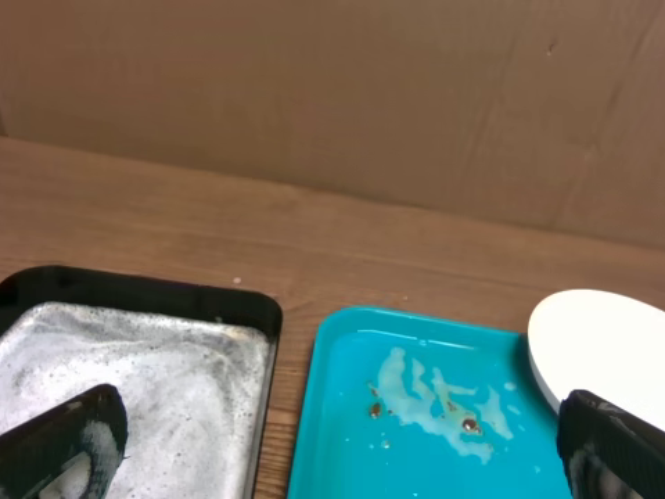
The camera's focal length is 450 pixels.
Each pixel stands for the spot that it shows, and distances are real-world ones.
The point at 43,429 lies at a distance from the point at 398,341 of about 310 millimeters.
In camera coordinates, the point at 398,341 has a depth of 363 millimeters.
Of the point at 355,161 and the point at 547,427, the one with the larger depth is the point at 355,161.
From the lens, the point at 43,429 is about 73 millimeters away.
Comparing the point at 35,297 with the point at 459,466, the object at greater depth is the point at 35,297.
